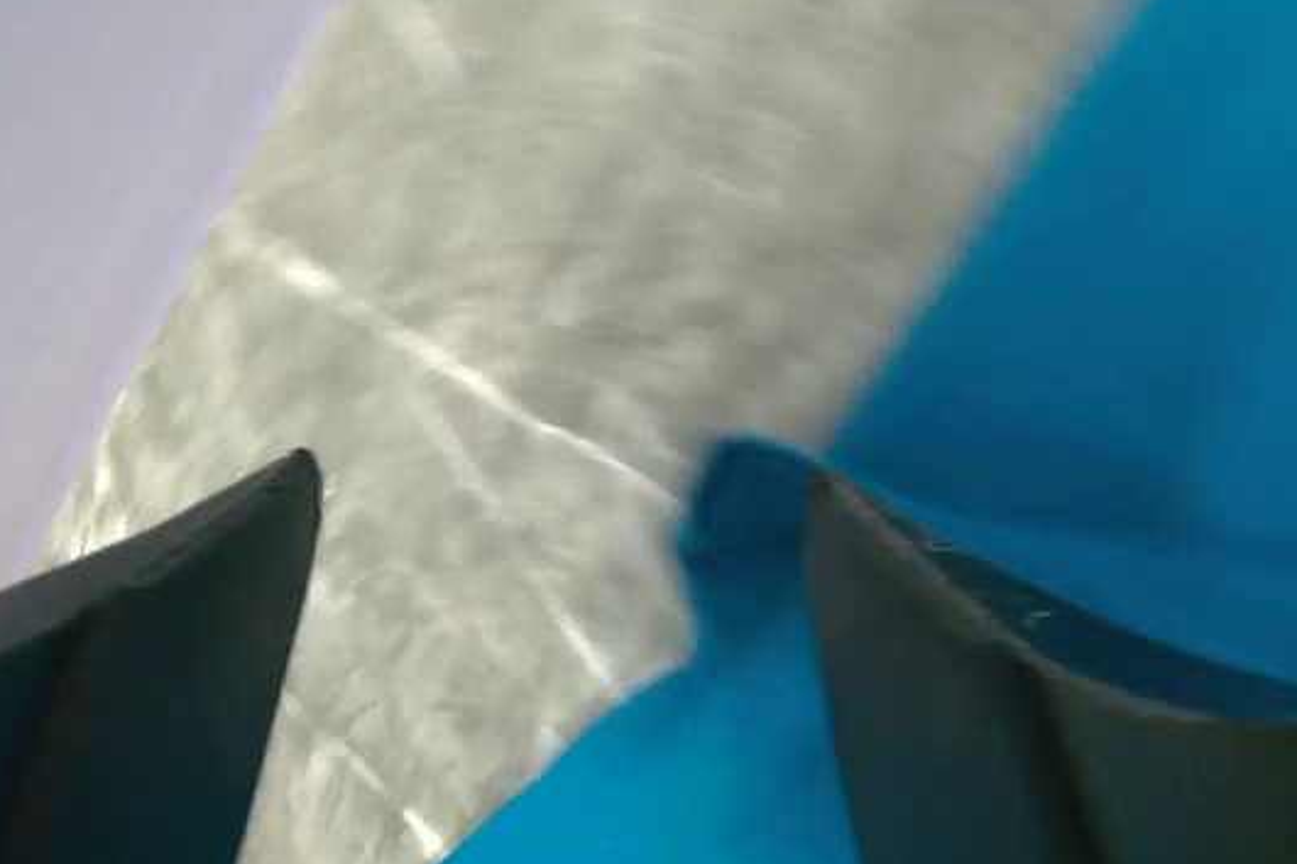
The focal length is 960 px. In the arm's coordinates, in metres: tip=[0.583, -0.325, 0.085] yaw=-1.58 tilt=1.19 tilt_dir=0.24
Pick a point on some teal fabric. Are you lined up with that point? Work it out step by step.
Teal fabric: pixel (1129, 407)
Going straight down, the gripper lands at: (706, 514)
Offset right in the picture ≈ 0.078 m
Offset up in the picture ≈ 0.014 m
Picture right, in the arm's axes = (cos(yaw), sin(yaw)) = (cos(-1.58), sin(-1.58)) = (-0.009, -1.000)
Picture up, in the arm's axes = (-sin(yaw), cos(yaw)) = (1.000, -0.009)
Move = offset right × picture right + offset up × picture up = 0.078 × (-0.009, -1.000) + 0.014 × (1.000, -0.009) = (0.013, -0.078) m
Goal = tip + move = (0.583, -0.325) + (0.013, -0.078) = (0.596, -0.403) m
Distance to move = √(0.013² + (-0.078)²) = 0.079 m
Lined up (within 0.02 m)? 0.079 ≥ 0.02, so no
